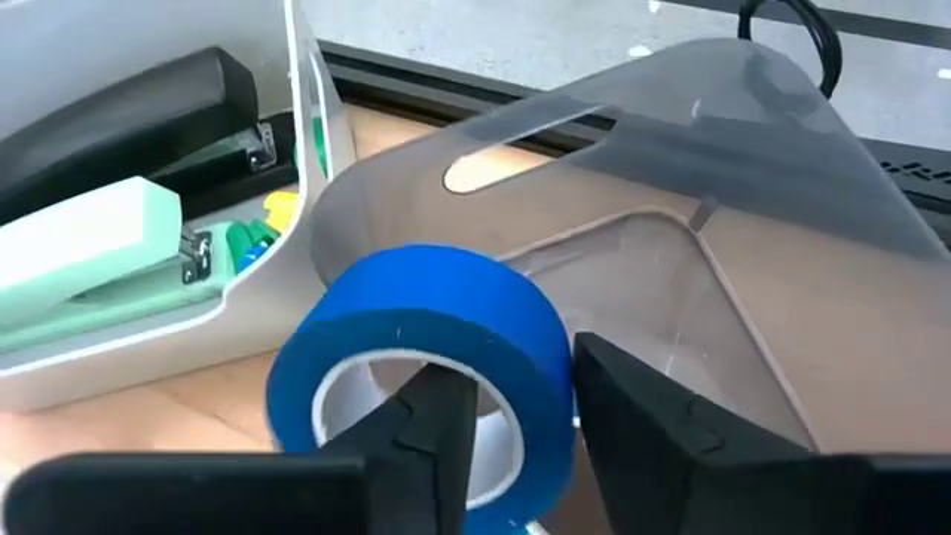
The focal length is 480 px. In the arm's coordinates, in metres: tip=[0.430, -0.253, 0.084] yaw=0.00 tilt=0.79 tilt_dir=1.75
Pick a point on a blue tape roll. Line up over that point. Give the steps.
Blue tape roll: at (425, 357)
Spot straight below the gripper: (522, 353)
Gap right in the image ≈ -0.013 m
Gap up in the image ≈ -0.008 m
Image right, in the arm's axes = (cos(yaw), sin(yaw)) = (cos(0.00), sin(0.00)) = (1.000, 0.000)
Image up, in the arm's axes = (-sin(yaw), cos(yaw)) = (0.000, 1.000)
Move = gap right * image right + gap up * image up = -0.013 * (1.000, 0.000) + (-0.008) * (0.000, 1.000) = (-0.013, -0.008) m
Goal = tip + move = (0.430, -0.253) + (-0.013, -0.008) = (0.417, -0.261) m
Distance to move = sqrt((-0.013)^2 + (-0.008)^2) = 0.015 m
Already lined up (within 0.02 m)? 0.015 < 0.02, so yes
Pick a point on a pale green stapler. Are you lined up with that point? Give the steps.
Pale green stapler: at (104, 244)
Spot straight below the gripper: (522, 353)
Gap right in the image ≈ -0.147 m
Gap up in the image ≈ 0.049 m
Image right, in the arm's axes = (cos(yaw), sin(yaw)) = (cos(0.00), sin(0.00)) = (1.000, 0.000)
Image up, in the arm's axes = (-sin(yaw), cos(yaw)) = (0.000, 1.000)
Move = gap right * image right + gap up * image up = -0.147 * (1.000, 0.000) + 0.049 * (0.000, 1.000) = (-0.147, 0.049) m
Goal = tip + move = (0.430, -0.253) + (-0.147, 0.049) = (0.283, -0.204) m
Distance to move = sqrt((-0.147)^2 + 0.049^2) = 0.155 m
Lined up (within 0.02 m)? 0.155 >= 0.02, so no
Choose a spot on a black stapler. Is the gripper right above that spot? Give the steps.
Black stapler: at (127, 110)
Spot straight below the gripper: (522, 353)
Gap right in the image ≈ -0.149 m
Gap up in the image ≈ 0.103 m
Image right, in the arm's axes = (cos(yaw), sin(yaw)) = (cos(0.00), sin(0.00)) = (1.000, 0.000)
Image up, in the arm's axes = (-sin(yaw), cos(yaw)) = (0.000, 1.000)
Move = gap right * image right + gap up * image up = -0.149 * (1.000, 0.000) + 0.103 * (0.000, 1.000) = (-0.149, 0.103) m
Goal = tip + move = (0.430, -0.253) + (-0.149, 0.103) = (0.281, -0.150) m
Distance to move = sqrt((-0.149)^2 + 0.103^2) = 0.181 m
Lined up (within 0.02 m)? 0.181 >= 0.02, so no
